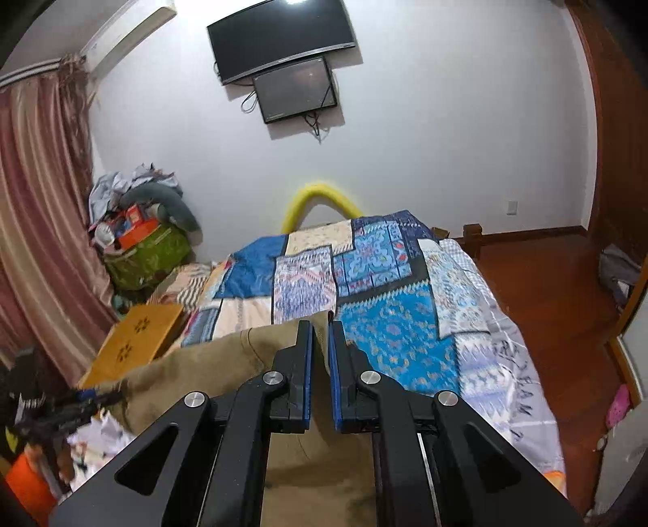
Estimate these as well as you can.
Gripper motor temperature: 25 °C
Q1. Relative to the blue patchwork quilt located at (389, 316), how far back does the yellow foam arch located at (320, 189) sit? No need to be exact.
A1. 34 inches

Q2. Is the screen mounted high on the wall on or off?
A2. Off

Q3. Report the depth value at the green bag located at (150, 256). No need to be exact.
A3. 51 inches

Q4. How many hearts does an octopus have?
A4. Three hearts

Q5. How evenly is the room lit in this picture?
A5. The pale wall and middle of the room are fairly bright, while the edges and corners are darker.

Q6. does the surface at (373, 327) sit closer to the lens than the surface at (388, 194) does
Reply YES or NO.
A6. YES

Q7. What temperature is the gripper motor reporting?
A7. 25 °C

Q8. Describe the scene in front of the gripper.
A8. A black two-jawed gripper points into a room with a patchwork-covered surface and an olive-brown cloth in front of it. A striped curtain and a heap of cloth and bags are on the left, and dark screens hang on a pale wall. A reddish-brown floor is visible on the right.

